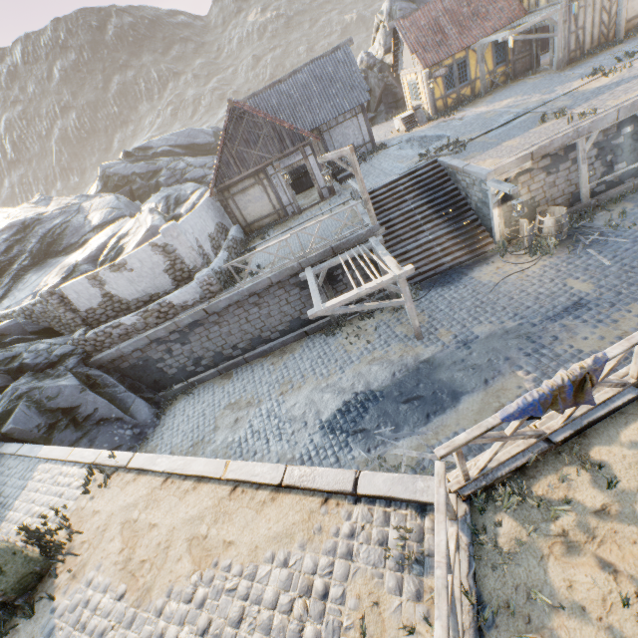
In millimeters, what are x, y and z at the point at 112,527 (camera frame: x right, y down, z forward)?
(-4382, 4424, 6758)

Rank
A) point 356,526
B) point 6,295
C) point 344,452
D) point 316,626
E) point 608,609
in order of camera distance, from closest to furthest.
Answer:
1. point 608,609
2. point 316,626
3. point 356,526
4. point 344,452
5. point 6,295

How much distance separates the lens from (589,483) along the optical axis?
4133 millimetres

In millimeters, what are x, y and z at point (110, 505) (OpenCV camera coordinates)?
(-4744, 4246, 7246)

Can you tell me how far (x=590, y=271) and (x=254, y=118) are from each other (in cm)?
1515

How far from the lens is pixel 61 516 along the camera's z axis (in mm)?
7328

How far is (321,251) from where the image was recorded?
12.9 meters

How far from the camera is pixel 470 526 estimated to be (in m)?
4.22

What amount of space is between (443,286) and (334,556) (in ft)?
36.6

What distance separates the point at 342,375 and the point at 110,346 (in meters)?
10.6

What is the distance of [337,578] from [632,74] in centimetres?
2113

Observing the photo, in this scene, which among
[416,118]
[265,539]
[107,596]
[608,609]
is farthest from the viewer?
[416,118]

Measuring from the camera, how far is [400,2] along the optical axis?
2553 cm

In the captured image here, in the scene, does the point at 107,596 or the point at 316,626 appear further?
the point at 107,596

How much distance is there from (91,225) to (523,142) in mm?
26300

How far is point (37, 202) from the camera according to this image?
2538 centimetres

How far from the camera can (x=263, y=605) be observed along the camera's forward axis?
4.59 metres

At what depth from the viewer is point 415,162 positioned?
1636 centimetres

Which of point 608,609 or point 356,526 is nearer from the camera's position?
point 608,609

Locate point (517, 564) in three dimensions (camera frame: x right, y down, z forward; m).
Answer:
(2.37, 2.93, 3.81)

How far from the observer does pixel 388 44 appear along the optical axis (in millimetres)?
26078

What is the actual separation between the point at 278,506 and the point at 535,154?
14525 mm
